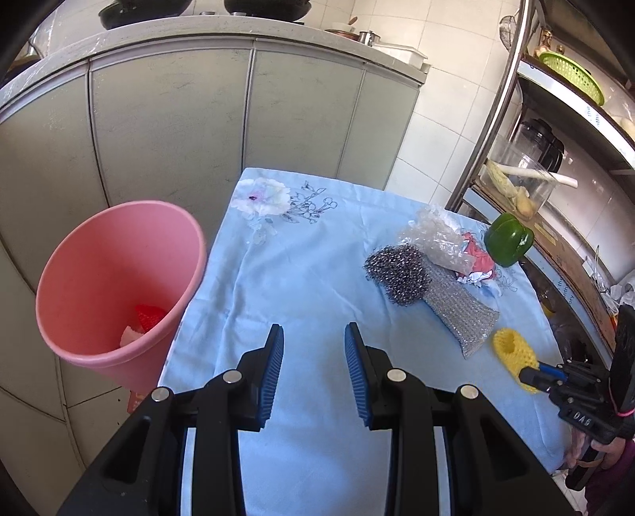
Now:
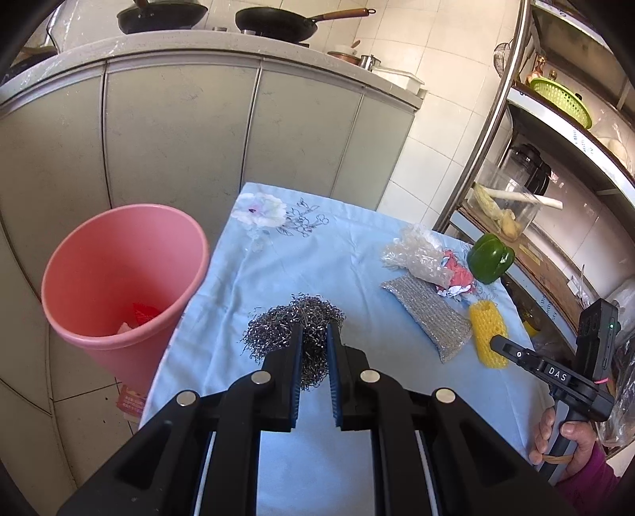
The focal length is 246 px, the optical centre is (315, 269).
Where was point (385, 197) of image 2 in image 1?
[394, 175]
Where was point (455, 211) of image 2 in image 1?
[468, 189]
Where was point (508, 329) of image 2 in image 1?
[530, 316]
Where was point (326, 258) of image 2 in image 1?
[336, 246]
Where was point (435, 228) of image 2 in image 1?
[447, 207]
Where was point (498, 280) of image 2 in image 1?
[516, 262]
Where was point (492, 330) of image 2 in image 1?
moved
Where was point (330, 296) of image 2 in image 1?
[344, 288]
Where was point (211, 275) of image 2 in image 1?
[209, 275]
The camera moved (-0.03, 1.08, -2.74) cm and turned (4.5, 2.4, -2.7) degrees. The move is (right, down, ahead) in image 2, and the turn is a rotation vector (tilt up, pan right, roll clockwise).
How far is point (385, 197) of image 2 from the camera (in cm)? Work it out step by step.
Match in image 1: (394, 175)
Lens distortion: too large to triangulate
Depth ≈ 119.0 cm
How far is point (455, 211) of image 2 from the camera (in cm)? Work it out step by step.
Match in image 1: (468, 189)
Lens distortion: too large to triangulate
Depth ≈ 56.2 cm
